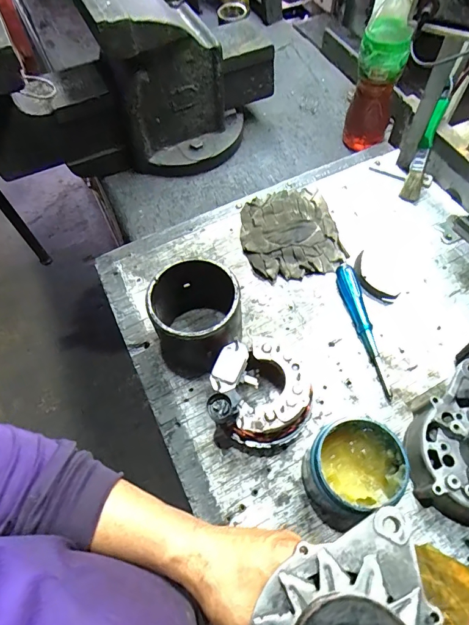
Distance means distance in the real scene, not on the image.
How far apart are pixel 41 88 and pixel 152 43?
0.203m

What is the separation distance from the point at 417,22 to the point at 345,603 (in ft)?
1.972

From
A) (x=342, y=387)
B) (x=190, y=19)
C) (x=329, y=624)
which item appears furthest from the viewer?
(x=190, y=19)

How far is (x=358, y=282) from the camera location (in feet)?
1.869

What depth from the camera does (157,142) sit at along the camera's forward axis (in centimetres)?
70.2

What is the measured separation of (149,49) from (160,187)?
0.707 feet

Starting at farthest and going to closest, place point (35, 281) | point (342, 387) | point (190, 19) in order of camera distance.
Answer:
1. point (35, 281)
2. point (190, 19)
3. point (342, 387)

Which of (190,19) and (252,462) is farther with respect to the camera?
(190,19)

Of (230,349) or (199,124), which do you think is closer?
(230,349)

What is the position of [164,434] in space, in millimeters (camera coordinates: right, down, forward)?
(-88, 154, 496)

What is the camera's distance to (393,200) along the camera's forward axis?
0.661 m

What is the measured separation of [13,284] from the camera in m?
1.640

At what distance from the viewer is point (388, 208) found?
2.143 feet

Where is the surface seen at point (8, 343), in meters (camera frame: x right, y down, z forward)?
(-0.910, 0.124, 1.579)

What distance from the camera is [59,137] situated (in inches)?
25.12

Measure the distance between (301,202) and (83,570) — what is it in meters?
0.568

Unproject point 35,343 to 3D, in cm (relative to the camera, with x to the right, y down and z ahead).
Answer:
(-79.1, 12.2, 155.7)

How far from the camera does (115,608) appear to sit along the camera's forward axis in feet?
0.847

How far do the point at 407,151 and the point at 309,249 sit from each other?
258 mm

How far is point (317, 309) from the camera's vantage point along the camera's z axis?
570 millimetres

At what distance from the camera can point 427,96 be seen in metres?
0.591

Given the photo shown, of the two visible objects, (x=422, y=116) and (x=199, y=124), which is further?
(x=199, y=124)

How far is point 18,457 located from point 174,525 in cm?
14.3
